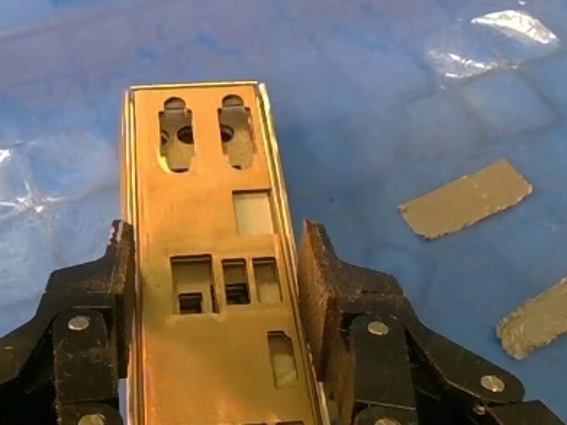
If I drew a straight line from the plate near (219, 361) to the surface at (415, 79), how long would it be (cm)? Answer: about 15.2 cm
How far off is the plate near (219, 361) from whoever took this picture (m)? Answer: about 0.149 m
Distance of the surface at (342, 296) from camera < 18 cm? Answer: yep
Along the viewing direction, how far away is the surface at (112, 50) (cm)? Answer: about 25.0 cm
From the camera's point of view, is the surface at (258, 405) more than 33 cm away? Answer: nope
